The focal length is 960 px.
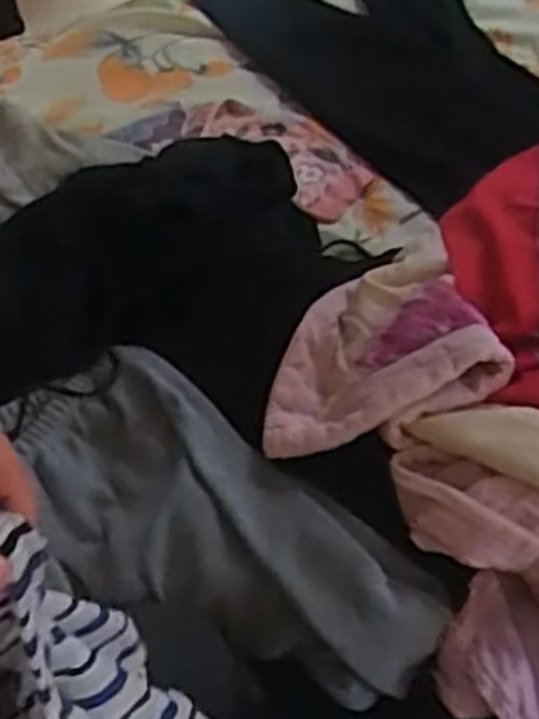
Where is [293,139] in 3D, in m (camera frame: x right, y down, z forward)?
(0.030, -0.276, 1.187)

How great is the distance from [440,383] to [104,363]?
318 millimetres

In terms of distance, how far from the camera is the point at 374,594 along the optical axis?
752mm

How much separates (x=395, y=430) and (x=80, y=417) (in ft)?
0.981

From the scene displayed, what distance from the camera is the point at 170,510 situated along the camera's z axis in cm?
81.6

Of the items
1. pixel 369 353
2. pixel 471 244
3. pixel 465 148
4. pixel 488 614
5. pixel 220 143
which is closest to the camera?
pixel 488 614

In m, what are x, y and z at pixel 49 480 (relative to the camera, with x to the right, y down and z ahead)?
(-0.199, 0.109, 0.866)

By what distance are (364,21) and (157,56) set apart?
11.58 inches

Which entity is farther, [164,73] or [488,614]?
[164,73]

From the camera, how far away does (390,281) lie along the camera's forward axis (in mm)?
919

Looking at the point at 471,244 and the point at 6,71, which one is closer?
the point at 471,244

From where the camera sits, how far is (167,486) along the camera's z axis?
848 millimetres

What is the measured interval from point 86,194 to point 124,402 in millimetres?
254

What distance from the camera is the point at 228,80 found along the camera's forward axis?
4.135 feet

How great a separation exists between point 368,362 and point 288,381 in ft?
0.281

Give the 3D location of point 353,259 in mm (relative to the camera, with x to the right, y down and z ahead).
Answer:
(93, -112, 1060)

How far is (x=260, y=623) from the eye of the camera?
2.492 ft

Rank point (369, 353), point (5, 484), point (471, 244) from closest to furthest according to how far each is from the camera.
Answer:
point (5, 484) < point (369, 353) < point (471, 244)

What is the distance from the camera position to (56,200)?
3.325 ft

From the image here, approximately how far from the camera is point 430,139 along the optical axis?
1.268m

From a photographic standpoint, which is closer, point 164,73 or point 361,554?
point 361,554

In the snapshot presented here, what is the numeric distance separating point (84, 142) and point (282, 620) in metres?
0.606

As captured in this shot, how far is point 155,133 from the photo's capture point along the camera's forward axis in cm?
116.6
